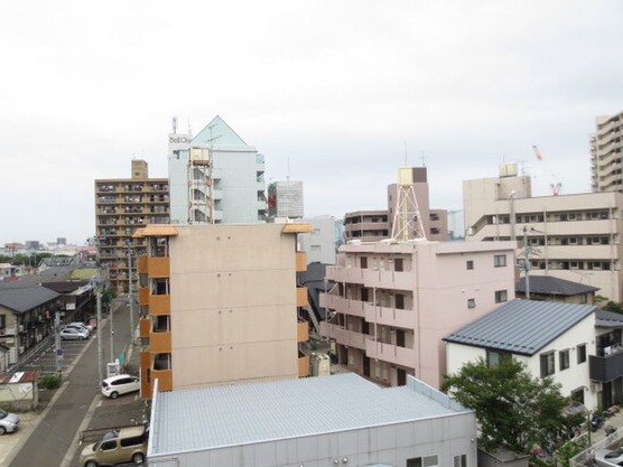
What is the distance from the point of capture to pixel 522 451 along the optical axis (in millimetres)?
17805

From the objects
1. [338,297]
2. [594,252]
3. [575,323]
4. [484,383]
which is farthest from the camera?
[594,252]

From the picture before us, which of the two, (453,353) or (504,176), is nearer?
(453,353)

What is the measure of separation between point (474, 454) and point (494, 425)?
1.33 metres

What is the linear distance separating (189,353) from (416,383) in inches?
472

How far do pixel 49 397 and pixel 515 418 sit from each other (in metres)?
28.5

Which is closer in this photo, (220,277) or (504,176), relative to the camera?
(220,277)

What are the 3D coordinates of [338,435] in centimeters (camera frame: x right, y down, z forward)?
(92, 679, 1567)

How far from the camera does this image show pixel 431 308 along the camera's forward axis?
27.3 metres

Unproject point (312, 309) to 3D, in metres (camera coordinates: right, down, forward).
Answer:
(0.05, 8.36, 50.92)

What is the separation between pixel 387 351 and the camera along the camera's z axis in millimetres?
30769

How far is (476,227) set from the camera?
6229 centimetres

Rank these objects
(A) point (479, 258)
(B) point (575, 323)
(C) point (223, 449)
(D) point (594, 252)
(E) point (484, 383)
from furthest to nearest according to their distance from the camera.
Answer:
1. (D) point (594, 252)
2. (A) point (479, 258)
3. (B) point (575, 323)
4. (E) point (484, 383)
5. (C) point (223, 449)

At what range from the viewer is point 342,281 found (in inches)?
1429

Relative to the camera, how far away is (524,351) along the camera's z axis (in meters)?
22.0

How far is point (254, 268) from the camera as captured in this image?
25842 mm

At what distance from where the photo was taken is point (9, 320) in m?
38.5

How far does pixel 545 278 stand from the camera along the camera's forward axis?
137 feet

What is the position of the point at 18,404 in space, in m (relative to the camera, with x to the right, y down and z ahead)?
(-17.52, 10.25, 27.48)

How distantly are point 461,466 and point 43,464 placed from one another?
1847 centimetres

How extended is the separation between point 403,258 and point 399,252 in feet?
1.63

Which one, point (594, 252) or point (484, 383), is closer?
point (484, 383)

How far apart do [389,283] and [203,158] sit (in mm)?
15523
